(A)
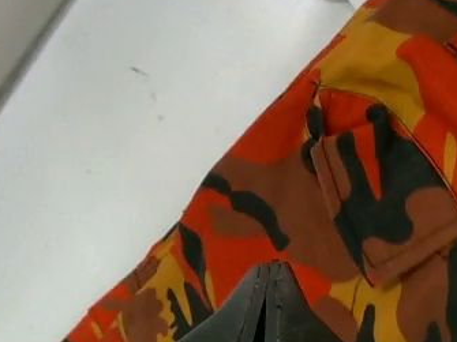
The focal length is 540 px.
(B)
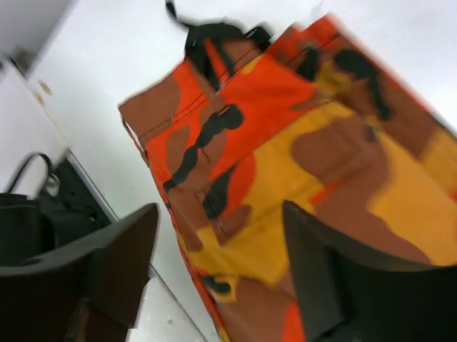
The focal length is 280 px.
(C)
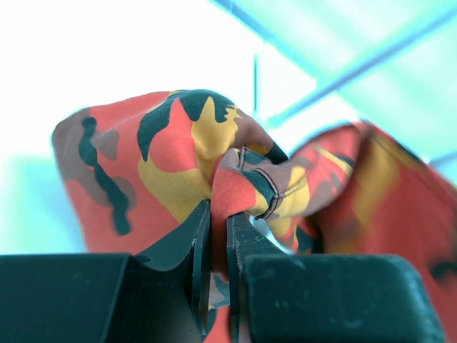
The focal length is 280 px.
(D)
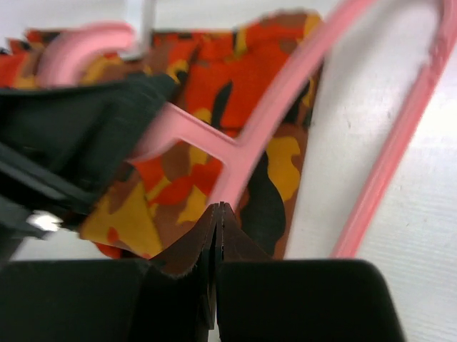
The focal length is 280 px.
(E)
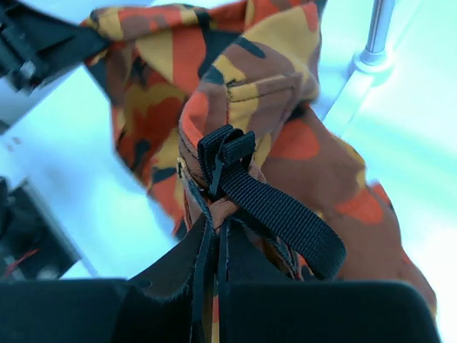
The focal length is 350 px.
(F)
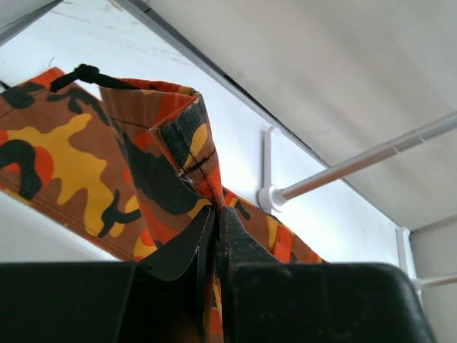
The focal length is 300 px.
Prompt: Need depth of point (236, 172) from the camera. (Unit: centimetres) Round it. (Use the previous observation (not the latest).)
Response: 12 centimeters, roughly.

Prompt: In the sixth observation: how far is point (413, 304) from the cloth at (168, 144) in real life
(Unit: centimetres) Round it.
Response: My estimate is 11 centimeters.

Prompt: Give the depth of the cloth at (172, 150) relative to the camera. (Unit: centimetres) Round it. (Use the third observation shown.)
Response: The camera is 15 centimeters from the cloth at (172, 150).

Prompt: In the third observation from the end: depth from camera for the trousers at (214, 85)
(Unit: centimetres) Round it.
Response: It's roughly 29 centimeters from the lens.

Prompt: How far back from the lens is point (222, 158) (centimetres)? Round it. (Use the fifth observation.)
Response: Estimated at 12 centimeters.

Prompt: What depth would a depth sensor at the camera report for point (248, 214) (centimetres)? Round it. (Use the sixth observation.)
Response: Depth: 53 centimeters.

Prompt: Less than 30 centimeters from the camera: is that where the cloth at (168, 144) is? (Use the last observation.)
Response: Yep.

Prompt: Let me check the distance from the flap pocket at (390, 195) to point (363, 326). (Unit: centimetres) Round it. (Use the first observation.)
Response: About 6 centimeters apart.

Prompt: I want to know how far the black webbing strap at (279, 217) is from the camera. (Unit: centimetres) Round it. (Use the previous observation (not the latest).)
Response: The camera is 11 centimeters from the black webbing strap at (279, 217).

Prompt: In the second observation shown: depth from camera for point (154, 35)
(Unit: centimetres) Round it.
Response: Roughly 35 centimeters.

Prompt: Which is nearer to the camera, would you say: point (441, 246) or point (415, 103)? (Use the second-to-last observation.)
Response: Pretty sure it's point (441, 246).

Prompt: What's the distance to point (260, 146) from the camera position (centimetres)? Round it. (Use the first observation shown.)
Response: Depth: 31 centimeters.

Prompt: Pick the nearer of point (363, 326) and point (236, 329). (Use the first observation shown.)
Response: Pretty sure it's point (236, 329).

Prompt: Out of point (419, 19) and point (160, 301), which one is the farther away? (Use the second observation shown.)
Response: Point (160, 301) lies farther out.

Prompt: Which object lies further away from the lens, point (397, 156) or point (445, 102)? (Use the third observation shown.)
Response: Probably point (445, 102).

